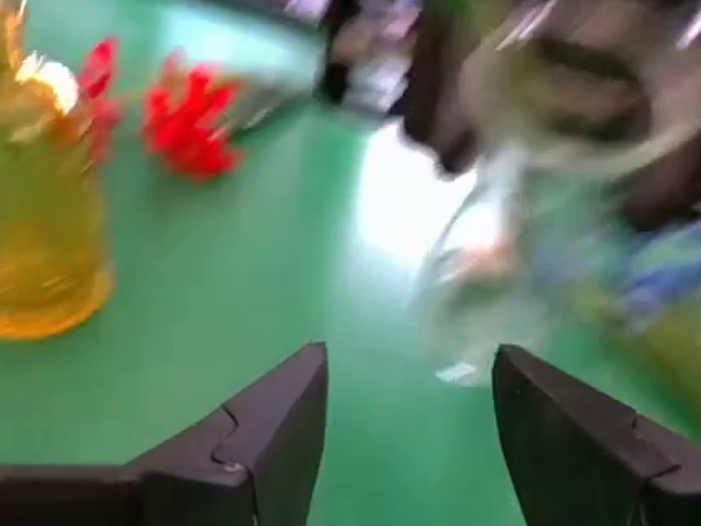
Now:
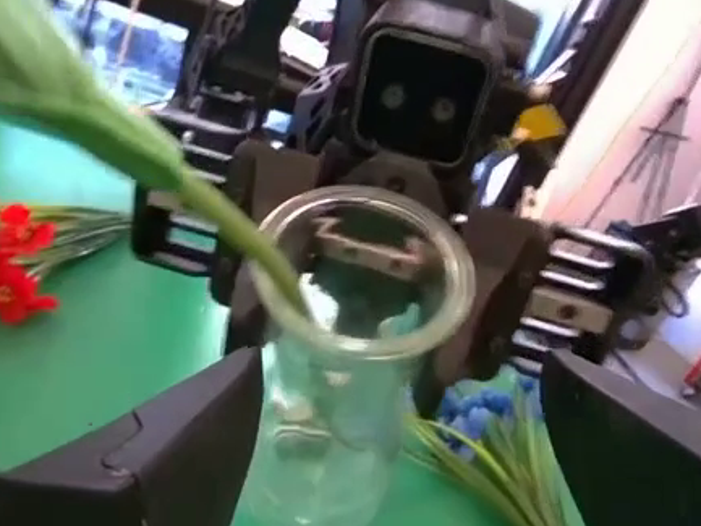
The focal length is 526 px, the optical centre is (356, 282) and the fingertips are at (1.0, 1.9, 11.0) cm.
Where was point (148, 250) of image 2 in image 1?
[336, 94]
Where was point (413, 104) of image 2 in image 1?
out of view
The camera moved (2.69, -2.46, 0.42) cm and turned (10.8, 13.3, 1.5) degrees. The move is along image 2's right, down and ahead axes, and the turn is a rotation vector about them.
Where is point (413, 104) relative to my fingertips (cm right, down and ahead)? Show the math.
In image 1: out of view, so can't triangulate
Depth ≈ 18.4 cm
Right of the camera = (x − centre x) × depth / focal length = (413 − 356) × 18.4 / 526 = 2.0 cm
Down from the camera = (y − centre y) × depth / focal length = (104 − 282) × 18.4 / 526 = -6.2 cm
From the fingertips = (right, down, depth) − fingertips = (2.0, -6.2, 18.4) − (1.0, 1.9, 11.0) = (1.0, -8.1, 7.4) cm
If I closed now, would that point be between the fingertips? no
